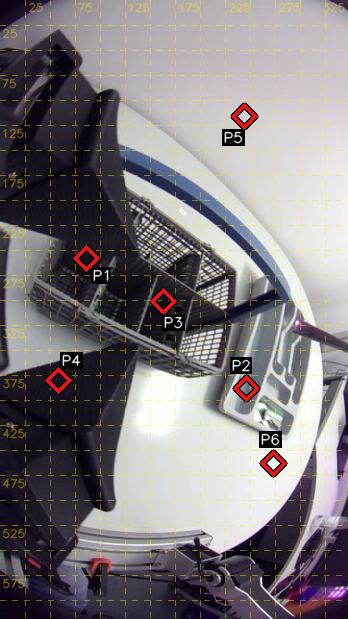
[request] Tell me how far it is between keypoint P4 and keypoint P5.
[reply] About 678 mm.
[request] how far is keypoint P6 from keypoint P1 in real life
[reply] About 617 mm.
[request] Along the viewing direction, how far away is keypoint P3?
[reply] About 271 mm.
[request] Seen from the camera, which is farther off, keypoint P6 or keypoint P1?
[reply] Keypoint P6.
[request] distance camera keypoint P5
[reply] About 433 mm.
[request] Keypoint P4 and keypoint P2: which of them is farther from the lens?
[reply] Keypoint P2.
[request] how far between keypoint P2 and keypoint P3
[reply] About 278 mm.
